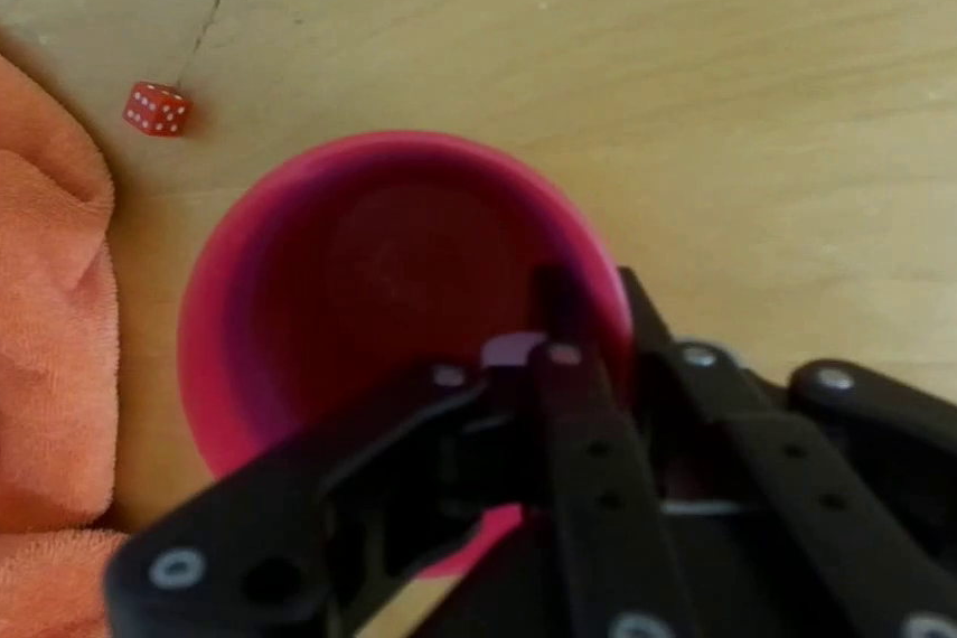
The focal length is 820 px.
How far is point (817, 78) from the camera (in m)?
0.213
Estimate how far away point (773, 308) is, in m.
0.221
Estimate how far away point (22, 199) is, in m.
0.298
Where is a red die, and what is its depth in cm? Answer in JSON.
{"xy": [155, 110], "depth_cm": 29.8}
